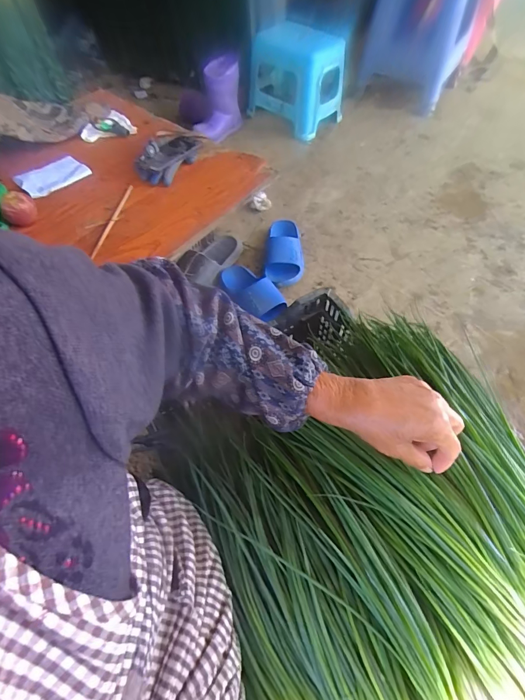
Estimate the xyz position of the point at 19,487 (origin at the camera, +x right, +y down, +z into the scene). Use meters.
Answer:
(-0.104, 0.059, 0.155)

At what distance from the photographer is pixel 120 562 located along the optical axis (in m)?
0.198

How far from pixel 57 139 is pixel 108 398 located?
0.989 metres

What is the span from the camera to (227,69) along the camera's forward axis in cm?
113.2

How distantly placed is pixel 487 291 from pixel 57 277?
3.493ft

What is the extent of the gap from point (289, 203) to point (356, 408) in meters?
1.030

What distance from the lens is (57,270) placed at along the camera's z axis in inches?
6.91

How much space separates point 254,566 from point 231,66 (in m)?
1.334

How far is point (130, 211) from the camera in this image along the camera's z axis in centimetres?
78.1

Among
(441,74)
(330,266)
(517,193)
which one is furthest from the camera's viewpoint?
(441,74)

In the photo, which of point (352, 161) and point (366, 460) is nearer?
point (366, 460)

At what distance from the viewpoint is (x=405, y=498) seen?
14.01 inches

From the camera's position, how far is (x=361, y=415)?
321 millimetres

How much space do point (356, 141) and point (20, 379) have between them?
1.497 meters

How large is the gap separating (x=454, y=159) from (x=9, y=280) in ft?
4.922

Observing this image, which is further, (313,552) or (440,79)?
(440,79)

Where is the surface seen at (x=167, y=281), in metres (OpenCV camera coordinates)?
(-0.085, -0.061, 0.322)

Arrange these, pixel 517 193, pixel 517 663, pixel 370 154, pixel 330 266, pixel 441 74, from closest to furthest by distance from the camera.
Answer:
1. pixel 517 663
2. pixel 330 266
3. pixel 517 193
4. pixel 370 154
5. pixel 441 74

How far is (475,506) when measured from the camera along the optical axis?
344 mm

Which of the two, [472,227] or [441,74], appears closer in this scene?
[472,227]

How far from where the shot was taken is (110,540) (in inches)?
7.74

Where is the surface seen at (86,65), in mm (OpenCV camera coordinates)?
(-964, -1559, 1978)

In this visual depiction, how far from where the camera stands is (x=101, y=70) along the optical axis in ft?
6.377
